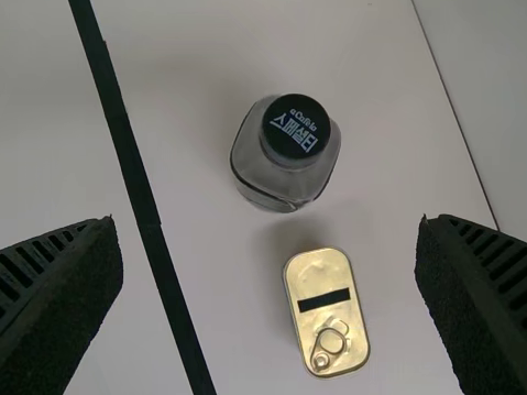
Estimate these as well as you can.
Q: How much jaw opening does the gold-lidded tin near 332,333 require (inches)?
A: 2.1 inches
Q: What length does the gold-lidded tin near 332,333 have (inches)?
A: 3.9 inches
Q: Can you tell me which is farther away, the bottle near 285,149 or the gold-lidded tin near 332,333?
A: The gold-lidded tin
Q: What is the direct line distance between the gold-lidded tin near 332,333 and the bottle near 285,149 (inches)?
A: 6.9 inches
